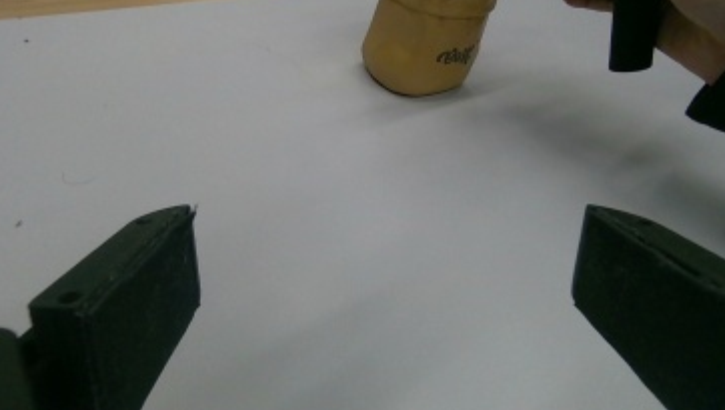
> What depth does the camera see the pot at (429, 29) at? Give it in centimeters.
I'd estimate 28.0 centimeters.
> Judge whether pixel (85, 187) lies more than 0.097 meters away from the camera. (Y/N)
Y
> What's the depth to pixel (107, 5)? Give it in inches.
14.9 inches or so.
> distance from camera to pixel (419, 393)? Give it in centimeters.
Depth: 16.6 centimeters.
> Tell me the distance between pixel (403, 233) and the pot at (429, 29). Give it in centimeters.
Estimated: 14.2 centimeters.
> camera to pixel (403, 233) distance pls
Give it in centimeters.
It's about 22.3 centimeters away.
